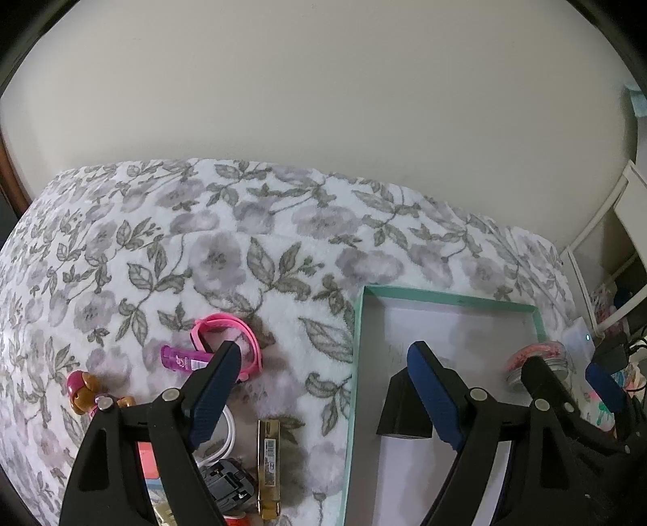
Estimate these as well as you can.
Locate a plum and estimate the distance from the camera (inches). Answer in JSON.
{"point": null, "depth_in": null}
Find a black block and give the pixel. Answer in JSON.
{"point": [398, 404]}
